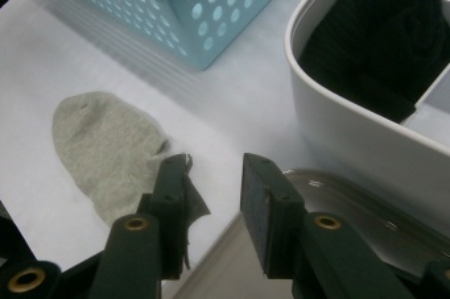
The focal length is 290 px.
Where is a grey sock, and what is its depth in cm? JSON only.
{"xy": [110, 141], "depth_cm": 23.6}
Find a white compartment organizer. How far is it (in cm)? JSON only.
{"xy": [411, 166], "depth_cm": 11.2}
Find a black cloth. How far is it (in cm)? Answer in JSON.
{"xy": [382, 46], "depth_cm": 12.6}
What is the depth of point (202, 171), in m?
0.199
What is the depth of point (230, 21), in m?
0.212
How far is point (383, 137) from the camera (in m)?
0.108
